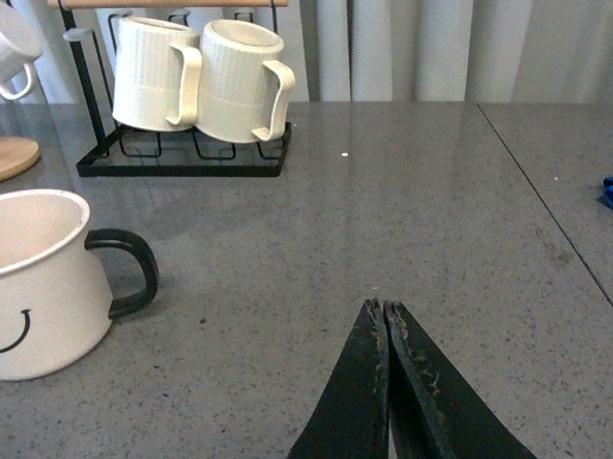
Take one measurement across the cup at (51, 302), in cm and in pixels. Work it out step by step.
Real size ≈ 11.4 cm
Edges: (51, 189), (51, 371)
Apparent size = 371 − 189 = 182 px
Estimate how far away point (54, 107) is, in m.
0.720
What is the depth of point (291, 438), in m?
0.252
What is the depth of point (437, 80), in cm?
71.2
